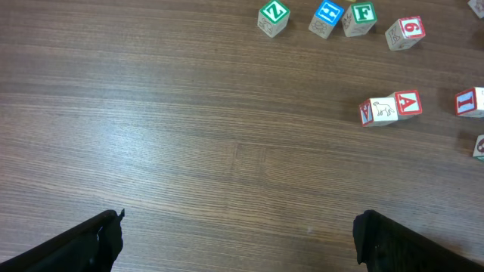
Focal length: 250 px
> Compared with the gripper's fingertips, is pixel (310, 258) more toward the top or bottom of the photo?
Bottom.
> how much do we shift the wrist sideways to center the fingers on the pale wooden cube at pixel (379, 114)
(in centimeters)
Right 16.1 cm.
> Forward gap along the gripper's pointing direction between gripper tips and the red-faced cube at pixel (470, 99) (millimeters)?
Approximately 219 mm.
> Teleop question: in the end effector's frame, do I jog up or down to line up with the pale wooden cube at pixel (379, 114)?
Down.
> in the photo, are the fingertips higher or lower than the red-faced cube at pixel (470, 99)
Lower.
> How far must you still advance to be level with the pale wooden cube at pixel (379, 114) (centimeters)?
Approximately 20.1 cm.
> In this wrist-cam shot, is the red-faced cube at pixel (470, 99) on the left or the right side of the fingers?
Right.
